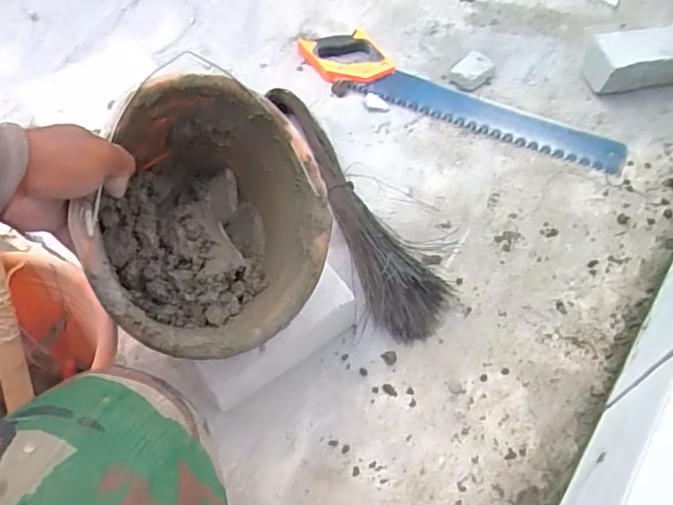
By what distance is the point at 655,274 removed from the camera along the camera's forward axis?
816 millimetres

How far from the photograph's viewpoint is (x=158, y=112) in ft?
1.945

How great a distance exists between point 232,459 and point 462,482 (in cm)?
25.5

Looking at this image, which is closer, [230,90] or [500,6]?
[230,90]

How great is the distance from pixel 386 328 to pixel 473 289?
0.448ft

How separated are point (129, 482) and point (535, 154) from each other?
0.791 meters

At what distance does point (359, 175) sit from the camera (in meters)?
0.924

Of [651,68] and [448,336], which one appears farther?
[651,68]

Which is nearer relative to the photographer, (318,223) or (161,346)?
(161,346)

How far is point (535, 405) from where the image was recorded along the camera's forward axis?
28.00 inches

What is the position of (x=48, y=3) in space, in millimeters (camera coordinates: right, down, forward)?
(-564, -487, 1179)

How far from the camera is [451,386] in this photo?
72.8 centimetres

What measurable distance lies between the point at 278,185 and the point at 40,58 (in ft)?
2.092

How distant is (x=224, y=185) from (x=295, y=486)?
0.343 m

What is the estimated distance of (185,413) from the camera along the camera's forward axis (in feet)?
1.470

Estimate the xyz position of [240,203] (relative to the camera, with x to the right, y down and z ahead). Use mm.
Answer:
(-111, -57, 699)

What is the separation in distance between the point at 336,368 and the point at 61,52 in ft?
2.503

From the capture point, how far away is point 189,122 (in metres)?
0.618

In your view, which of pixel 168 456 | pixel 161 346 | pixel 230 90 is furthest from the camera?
pixel 230 90

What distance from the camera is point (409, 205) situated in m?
0.883

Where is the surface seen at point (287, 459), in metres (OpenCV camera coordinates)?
(-0.056, 0.234, 0.679)

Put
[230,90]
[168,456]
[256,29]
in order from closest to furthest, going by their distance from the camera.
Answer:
[168,456] < [230,90] < [256,29]

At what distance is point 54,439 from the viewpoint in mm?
382
